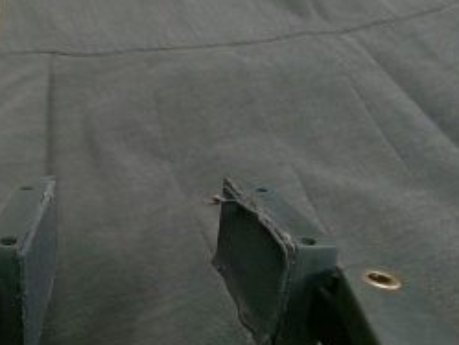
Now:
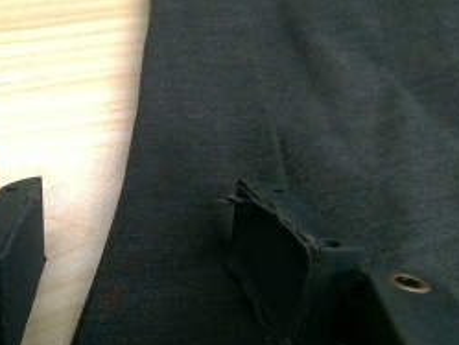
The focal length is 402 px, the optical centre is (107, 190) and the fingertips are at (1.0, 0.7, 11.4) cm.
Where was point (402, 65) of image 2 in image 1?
[181, 157]
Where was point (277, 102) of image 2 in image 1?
[74, 197]
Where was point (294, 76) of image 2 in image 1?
[88, 177]
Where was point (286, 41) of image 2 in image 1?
[85, 148]
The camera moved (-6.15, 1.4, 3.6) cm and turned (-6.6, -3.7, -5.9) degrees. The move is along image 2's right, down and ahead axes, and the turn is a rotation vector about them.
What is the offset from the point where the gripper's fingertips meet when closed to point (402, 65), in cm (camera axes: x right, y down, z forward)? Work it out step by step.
In image 1: (181, 157)
Lens distortion: small
Without the rotation = (181, 157) rotated by (6.6, 3.7, 5.9) degrees = (215, 118)
Disparity in x = 215 − 402 = -187 px
Pixels from centre = 215 − 107 = 108 px
Depth = (focal length × move right − pixels from centre × move ahead) ÷ disparity = (402 × (-6.15) − 108 × 3.6) ÷ (-187) = (-2472.3 − 388.8) ÷ (-187) = -2861.1 ÷ (-187) = 15.3 cm
Right of the camera ≈ 11.4 cm
Down from the camera ≈ -4.8 cm
From the fingertips = (right, down, depth) − fingertips = (11.4, -4.8, 15.3) − (1.0, 0.7, 11.4) = (10.4, -5.5, 3.9) cm
Would the fingertips close on that exact spot? no
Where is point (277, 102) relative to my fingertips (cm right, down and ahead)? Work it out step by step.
In image 1: (74, 197)
Lens distortion: small
Without the rotation = (74, 197) rotated by (6.6, 3.7, 5.9) degrees = (102, 149)
Disparity in x = 102 − 277 = -175 px
Pixels from centre = 102 − 107 = -5 px
Depth = (focal length × move right − pixels from centre × move ahead) ÷ disparity = (402 × (-6.15) − (-5) × 3.6) ÷ (-175) = (-2472.3 − (-18)) ÷ (-175) = -2454.3 ÷ (-175) = 14.0 cm
Right of the camera = (x − centre x) × depth ÷ focal length = (277 − 107) × 14.0 ÷ 402 = 5.9 cm
Down from the camera = (y − centre y) × depth ÷ focal length = (102 − 190) × 14.0 ÷ 402 = -3.1 cm
From the fingertips = (right, down, depth) − fingertips = (5.9, -3.1, 14.0) − (1.0, 0.7, 11.4) = (4.9, -3.8, 2.6) cm
Would the fingertips close on that exact spot? no
